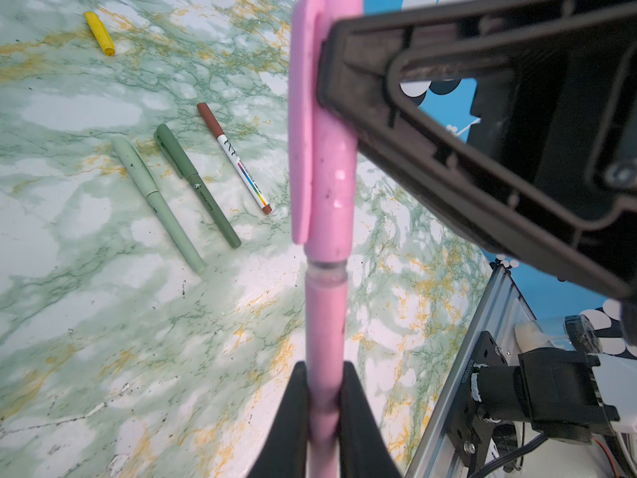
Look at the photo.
Of the point at (x=165, y=177) and the pink cap near (x=331, y=165), the one farther from the camera is the point at (x=165, y=177).
The picture puts the pink pen near (x=324, y=331) at a depth of 7.2cm.
From where the picture was taken, the point at (x=98, y=396) is about 19.1cm away.
